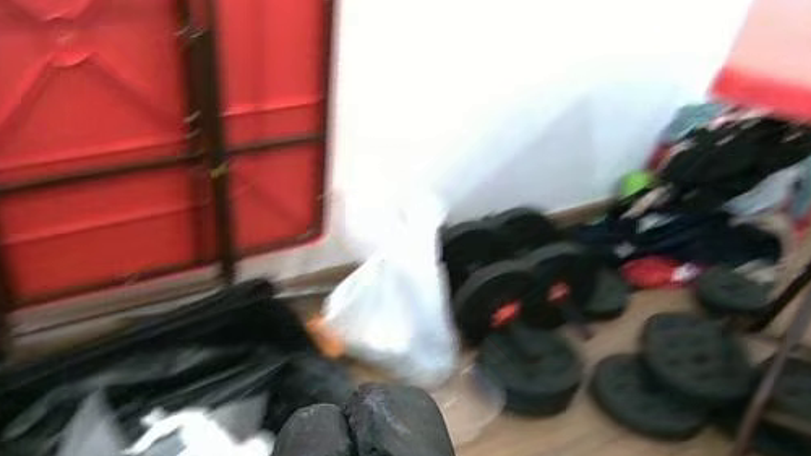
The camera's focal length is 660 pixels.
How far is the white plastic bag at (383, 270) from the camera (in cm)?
128.9
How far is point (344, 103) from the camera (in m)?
1.272
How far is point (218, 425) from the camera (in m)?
0.899
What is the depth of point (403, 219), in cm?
130.6
